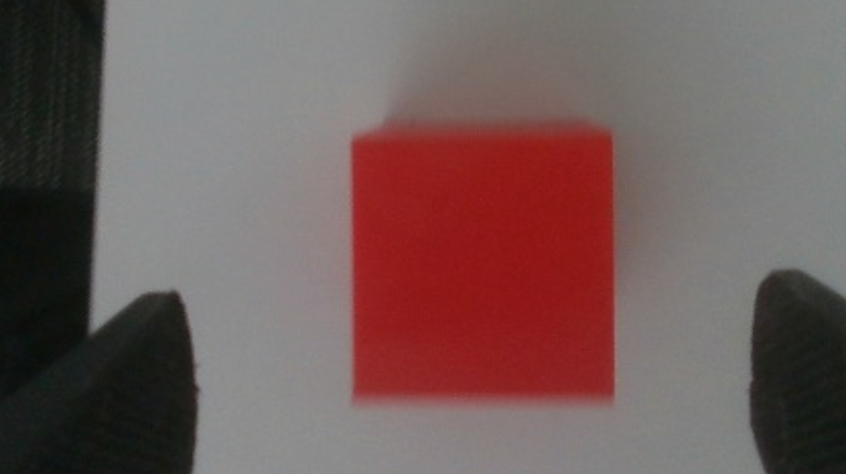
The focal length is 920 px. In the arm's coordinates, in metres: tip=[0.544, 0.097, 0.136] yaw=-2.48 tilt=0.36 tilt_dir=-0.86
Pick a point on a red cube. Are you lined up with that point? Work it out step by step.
Red cube: pixel (483, 264)
Spot straight below the gripper: (480, 284)
Error right in the image ~ 0.000 m
Error up in the image ~ 0.004 m
Image right, in the arm's axes = (cos(yaw), sin(yaw)) = (cos(-2.48), sin(-2.48)) = (-0.789, -0.614)
Image up, in the arm's axes = (-sin(yaw), cos(yaw)) = (0.614, -0.789)
Move = error right * image right + error up * image up = 0.000 * (-0.789, -0.614) + 0.004 * (0.614, -0.789) = (0.002, -0.003) m
Target = tip + move = (0.544, 0.097) + (0.002, -0.003) = (0.546, 0.094) m
Distance to move = sqrt(0.002**2 + (-0.003)**2) = 0.004 m
Lined up (within 0.02 m)? 0.004 < 0.02, so yes
